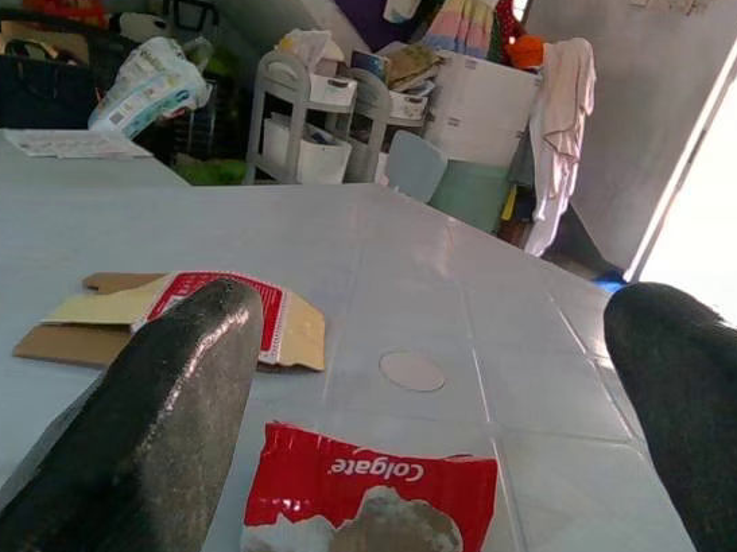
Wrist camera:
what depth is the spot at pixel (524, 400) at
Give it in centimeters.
~38.2 cm
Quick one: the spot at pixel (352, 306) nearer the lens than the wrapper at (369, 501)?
nope
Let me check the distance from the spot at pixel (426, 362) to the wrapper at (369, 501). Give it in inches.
~6.9 in
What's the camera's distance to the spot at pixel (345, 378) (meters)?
~0.356 m
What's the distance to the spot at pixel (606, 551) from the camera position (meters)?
~0.271 m
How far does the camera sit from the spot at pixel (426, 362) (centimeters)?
~40.0 cm
